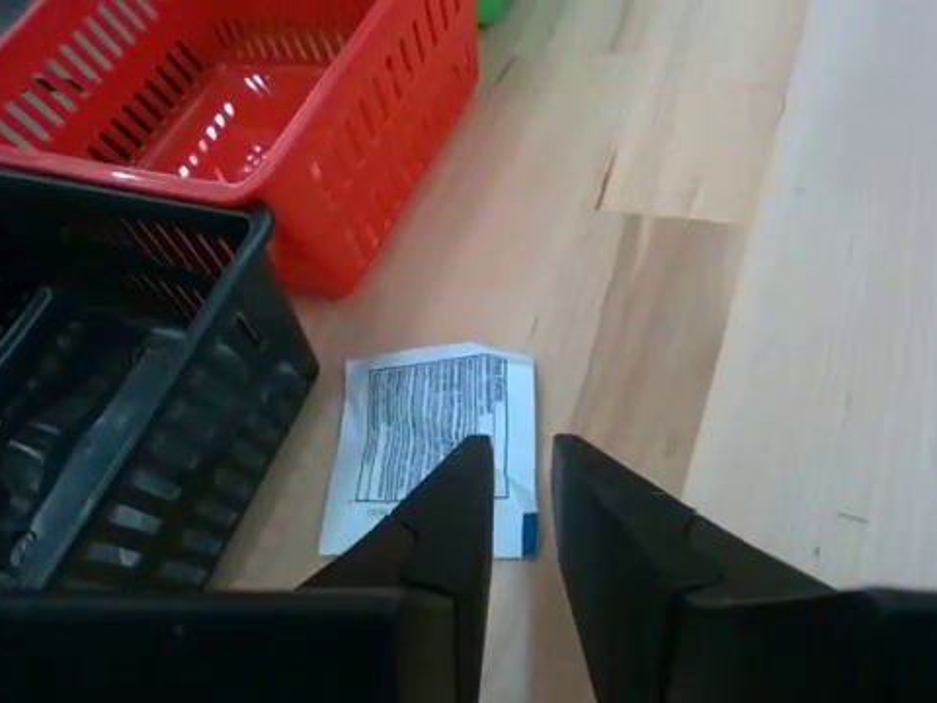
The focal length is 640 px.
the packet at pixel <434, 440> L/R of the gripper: Left
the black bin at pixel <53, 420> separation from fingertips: 15.7cm
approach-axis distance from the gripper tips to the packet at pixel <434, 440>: 3.6cm
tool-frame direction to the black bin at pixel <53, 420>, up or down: Down
